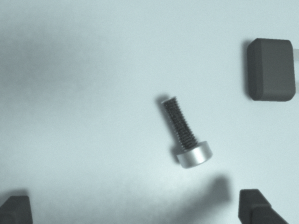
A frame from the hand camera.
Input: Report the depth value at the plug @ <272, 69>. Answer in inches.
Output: 5.9
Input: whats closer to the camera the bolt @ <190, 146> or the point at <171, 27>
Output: bolt @ <190, 146>
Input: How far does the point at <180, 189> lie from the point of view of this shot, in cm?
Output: 14.8
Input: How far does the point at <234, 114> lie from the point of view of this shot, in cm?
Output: 15.8
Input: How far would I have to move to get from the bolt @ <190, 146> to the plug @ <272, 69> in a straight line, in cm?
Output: 6.8
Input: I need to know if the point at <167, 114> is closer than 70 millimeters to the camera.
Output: No.
